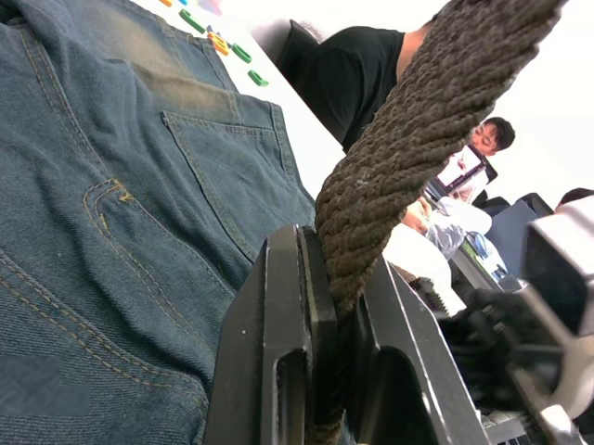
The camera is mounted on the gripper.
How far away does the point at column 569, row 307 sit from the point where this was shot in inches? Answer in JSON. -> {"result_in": 6.3}
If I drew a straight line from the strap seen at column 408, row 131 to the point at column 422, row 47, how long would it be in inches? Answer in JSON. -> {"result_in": 0.9}
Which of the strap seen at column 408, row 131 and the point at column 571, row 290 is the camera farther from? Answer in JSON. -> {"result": "point at column 571, row 290"}
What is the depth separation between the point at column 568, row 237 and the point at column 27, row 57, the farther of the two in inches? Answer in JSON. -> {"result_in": 2.5}
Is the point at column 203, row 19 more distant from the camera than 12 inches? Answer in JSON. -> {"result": true}
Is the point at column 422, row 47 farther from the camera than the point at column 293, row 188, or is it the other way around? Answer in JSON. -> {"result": "point at column 293, row 188"}
